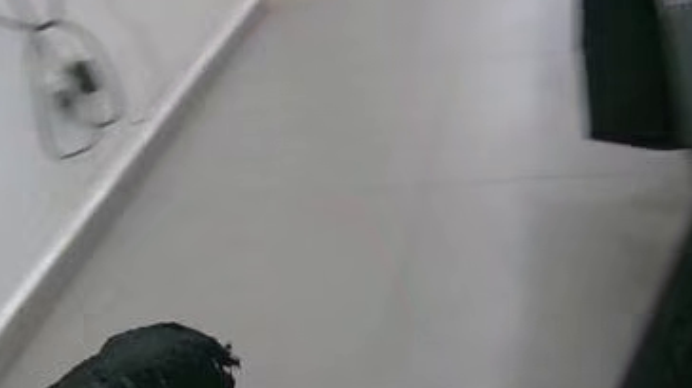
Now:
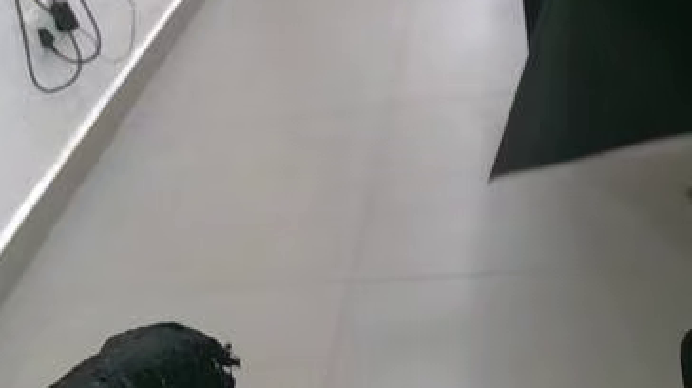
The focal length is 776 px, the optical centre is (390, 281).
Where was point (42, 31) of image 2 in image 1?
[58, 94]
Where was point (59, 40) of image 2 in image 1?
[76, 104]
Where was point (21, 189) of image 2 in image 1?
[25, 264]
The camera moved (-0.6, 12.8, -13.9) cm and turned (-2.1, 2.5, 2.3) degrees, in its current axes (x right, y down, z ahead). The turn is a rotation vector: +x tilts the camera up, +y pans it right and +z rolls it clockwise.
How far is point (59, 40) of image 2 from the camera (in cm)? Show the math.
Same point in image 1: (76, 104)
Lens distortion: small
With the camera's turn undone = (76, 104) rotated by (2.1, -2.5, -2.3) degrees = (25, 84)
Parallax in y = 84 - 40 = 44 px
Pixels from centre = 84 - 281 = -197 px
Depth = (focal length * move down - pixels from centre * move ahead) / parallax = (776 * 12.8 - (-197) * (-13.9)) / 44 = (9932.8 - 2738.3) / 44 = 7194.5 / 44 = 163.5 cm
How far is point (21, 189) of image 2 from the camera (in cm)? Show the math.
Same point in image 1: (25, 264)
Lens distortion: small
With the camera's turn undone = (25, 264) rotated by (2.1, -2.5, -2.3) degrees = (-19, 251)
Parallax in y = 251 - 189 = 62 px
Pixels from centre = 251 - 281 = -30 px
Depth = (focal length * move down - pixels from centre * move ahead) / parallax = (776 * 12.8 - (-30) * (-13.9)) / 62 = (9932.8 - 417) / 62 = 9515.8 / 62 = 153.5 cm
